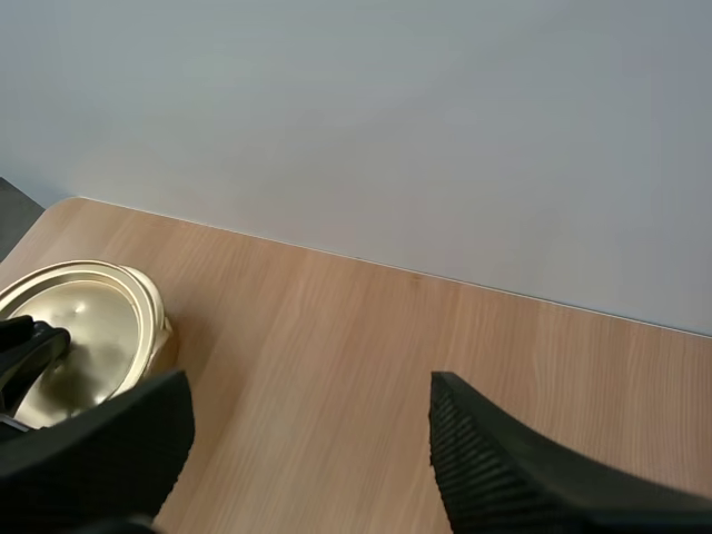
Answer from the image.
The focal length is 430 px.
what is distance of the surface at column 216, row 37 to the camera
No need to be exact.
Approx. 29 centimetres
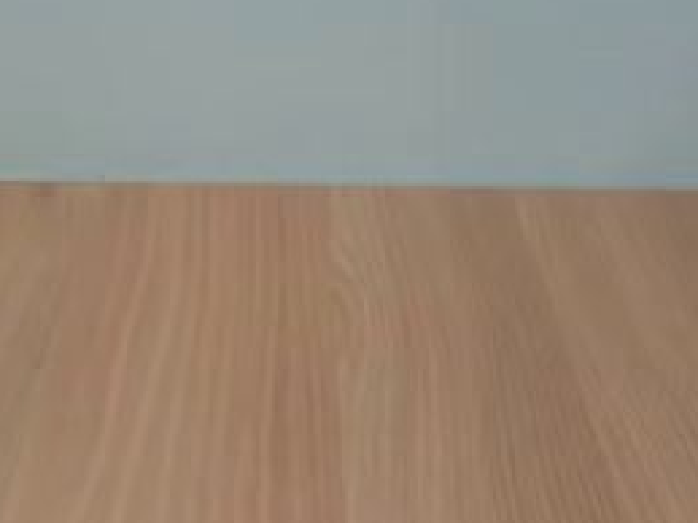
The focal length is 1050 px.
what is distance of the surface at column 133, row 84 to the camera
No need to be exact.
Approx. 46 centimetres
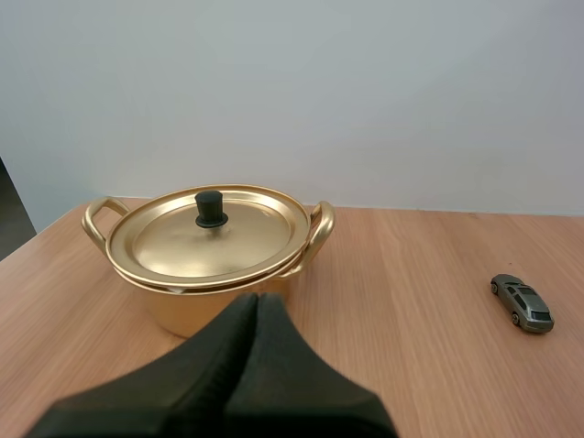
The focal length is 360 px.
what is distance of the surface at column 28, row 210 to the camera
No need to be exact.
Approx. 55 centimetres
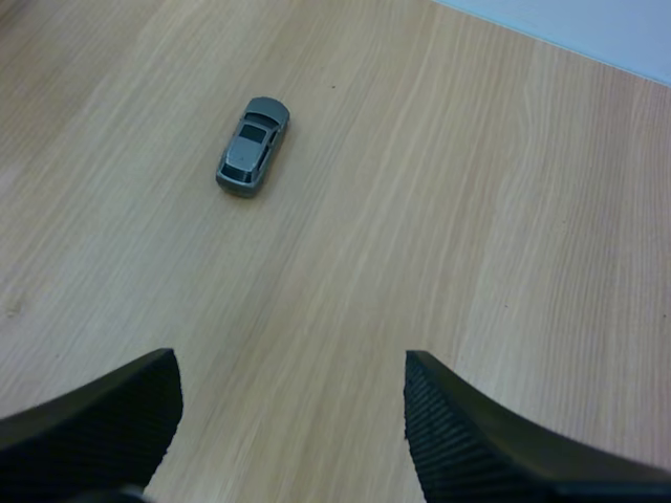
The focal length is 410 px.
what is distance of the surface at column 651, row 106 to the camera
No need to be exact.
Approx. 31 centimetres
